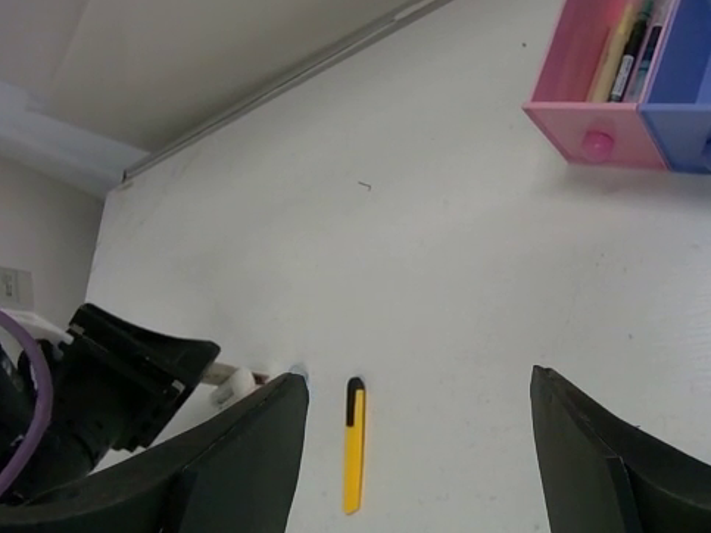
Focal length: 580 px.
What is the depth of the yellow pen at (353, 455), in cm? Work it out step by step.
Real span ≈ 10.2 cm
Opposite edges: (351, 513), (357, 378)
Span in pixels = sqrt((357 - 351)^2 + (513 - 378)^2) = 135 px
Distance = focal length * real span / span in pixels = 580 * 10.2 / 135 = 43.8 cm
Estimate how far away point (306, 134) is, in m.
0.61
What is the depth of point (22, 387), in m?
0.33
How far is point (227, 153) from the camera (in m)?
0.69
